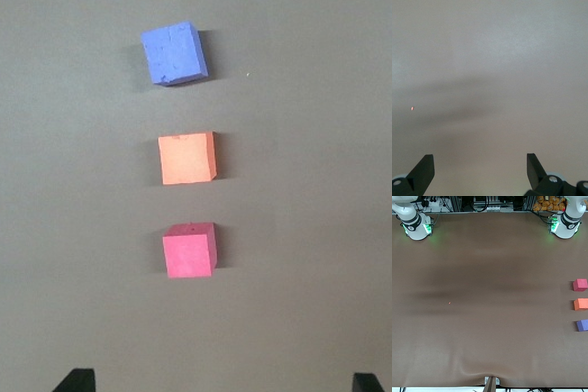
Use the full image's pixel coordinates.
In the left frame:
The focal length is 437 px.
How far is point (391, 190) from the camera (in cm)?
59.8
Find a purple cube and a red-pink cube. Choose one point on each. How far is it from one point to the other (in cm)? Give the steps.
Purple cube: pixel (175, 53), depth ≈ 51.1 cm
Red-pink cube: pixel (189, 251), depth ≈ 57.8 cm
Offset in the image plane ≈ 23.6 cm
Depth offset = 57.8 − 51.1 = 6.7 cm
Total distance = √(offset in the image plane² + depth offset²) = √(23.6² + 6.7²) = 24.5 cm
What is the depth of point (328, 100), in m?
0.57
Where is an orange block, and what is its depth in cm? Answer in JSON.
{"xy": [186, 157], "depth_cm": 54.1}
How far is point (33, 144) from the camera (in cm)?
60.7
